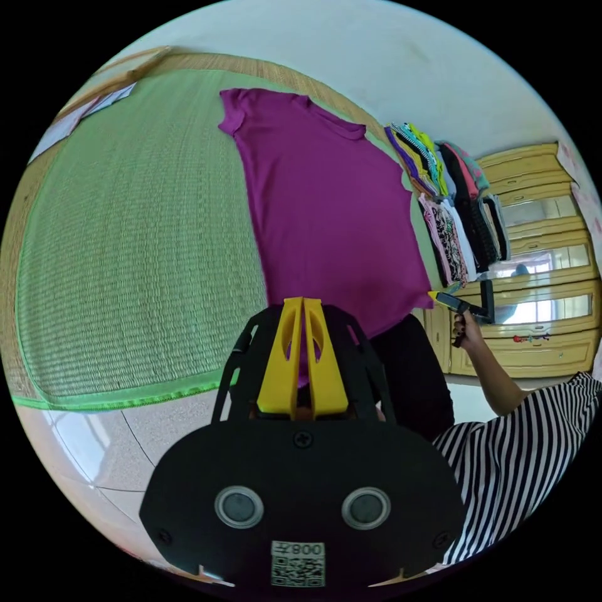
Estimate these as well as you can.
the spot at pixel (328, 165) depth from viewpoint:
29.2 centimeters.
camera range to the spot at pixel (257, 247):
22.2 centimeters.
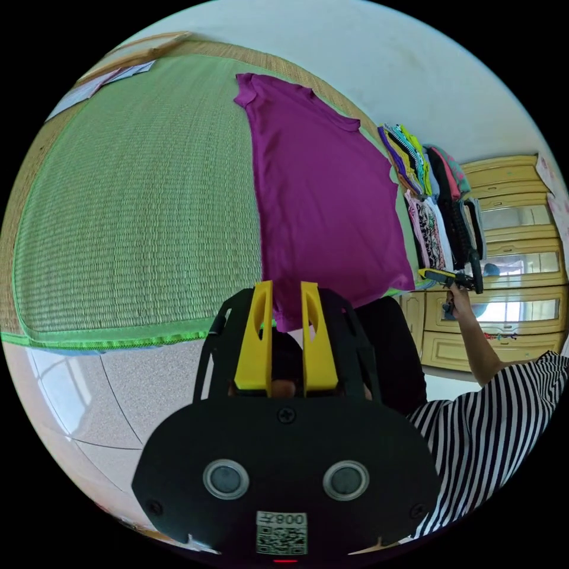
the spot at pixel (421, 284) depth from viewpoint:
62.2 centimeters.
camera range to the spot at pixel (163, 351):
56.3 centimeters.
